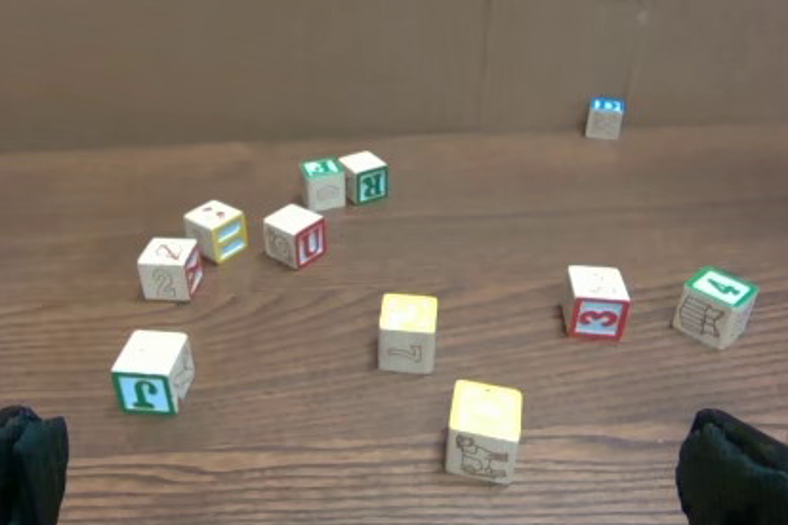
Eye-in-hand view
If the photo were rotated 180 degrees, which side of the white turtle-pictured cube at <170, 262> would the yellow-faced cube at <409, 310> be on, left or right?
left

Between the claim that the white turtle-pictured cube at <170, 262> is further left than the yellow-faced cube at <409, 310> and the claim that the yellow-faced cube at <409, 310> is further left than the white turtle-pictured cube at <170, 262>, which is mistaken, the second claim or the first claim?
the second claim

